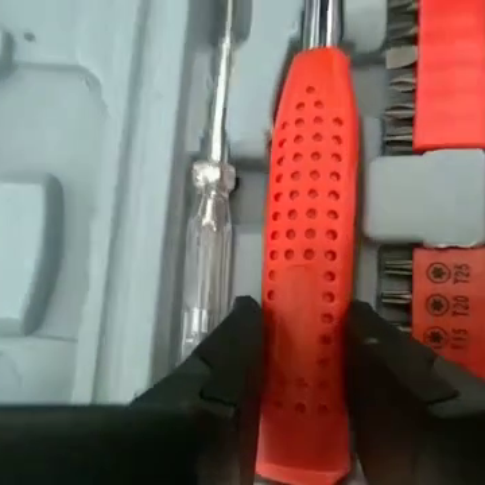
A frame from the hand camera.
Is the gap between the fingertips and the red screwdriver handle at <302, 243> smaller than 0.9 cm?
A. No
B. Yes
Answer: A
